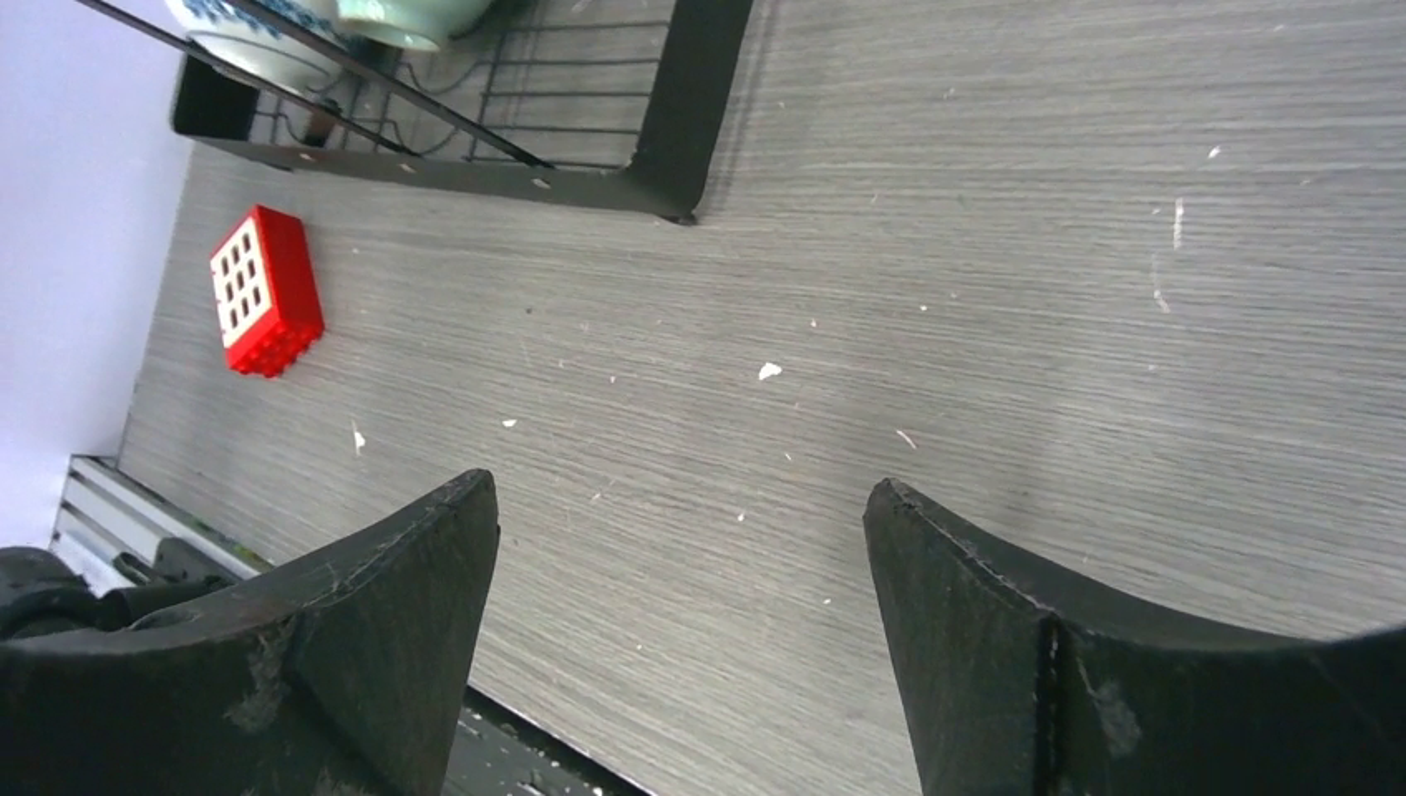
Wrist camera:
### Does the red plastic block @ (261,264) stretch wider than 4cm? Reply YES or NO.
YES

### Between the dish rack @ (564,111) and the red plastic block @ (261,264), which is at greater depth?
the red plastic block

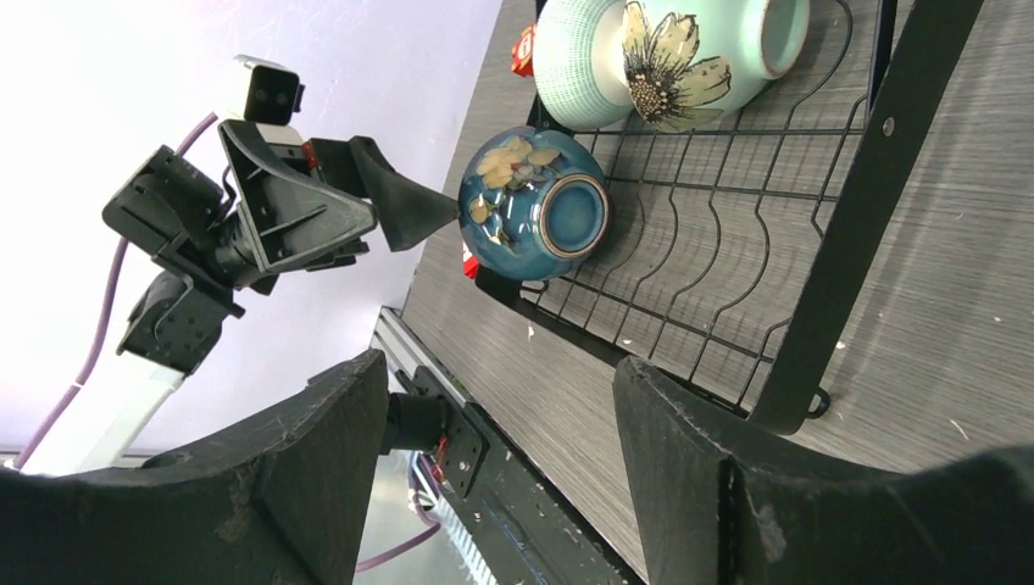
### Does the blue bowl @ (533,195) stretch wider than 8cm? Reply YES or NO.
YES

